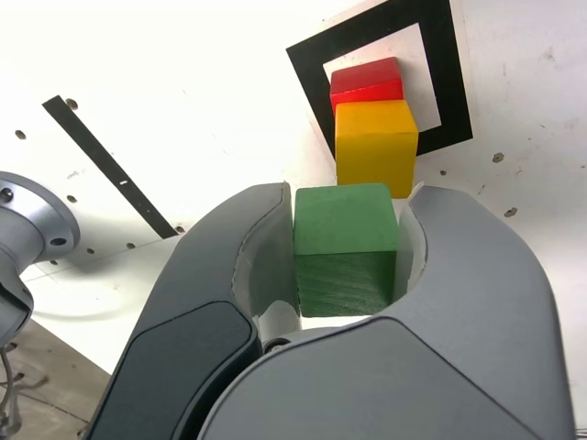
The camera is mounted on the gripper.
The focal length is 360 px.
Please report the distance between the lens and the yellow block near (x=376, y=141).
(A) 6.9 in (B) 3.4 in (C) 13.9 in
A
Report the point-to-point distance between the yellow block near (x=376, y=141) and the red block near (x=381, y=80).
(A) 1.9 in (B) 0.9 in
A
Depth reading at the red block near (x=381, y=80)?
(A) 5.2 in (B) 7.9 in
B
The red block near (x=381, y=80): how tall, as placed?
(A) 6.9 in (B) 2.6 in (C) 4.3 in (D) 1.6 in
D
